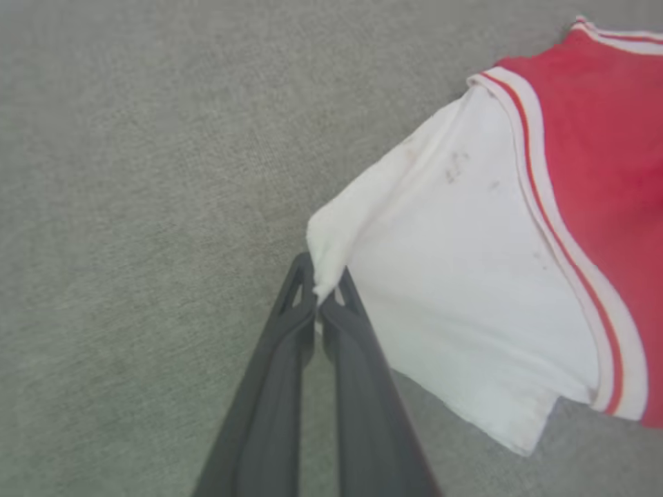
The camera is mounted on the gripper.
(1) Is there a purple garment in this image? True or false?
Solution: False
(2) How far is the spot at pixel (174, 230) from me, looking through this camera? In centimeters, please.
Solution: 14.3
(3) Is the garment at (462, 239) less than 9 cm away from where the picture was taken? True or false?
Solution: False
(4) What is the direct line distance between the spot at pixel (332, 94) and the spot at pixel (426, 187)? In centimeters, please.
Solution: 6.7
